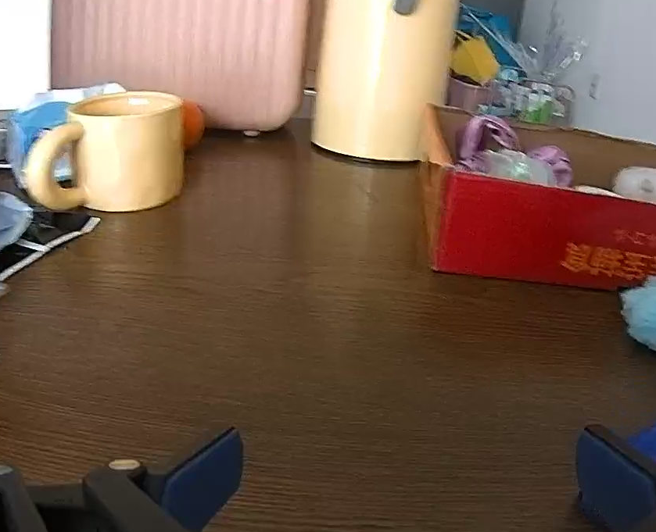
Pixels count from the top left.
What's the distance to pixel (x=492, y=154) from the camera position? Round it.
Answer: It's about 0.45 m away.
Along the viewing direction, how far away is the brown table at (x=297, y=313)? Round it.
Answer: It's roughly 0.32 m from the lens.
closer one? the red cardboard box at (x=578, y=239) / the yellow mug at (x=125, y=148)
Answer: Looks like the red cardboard box.
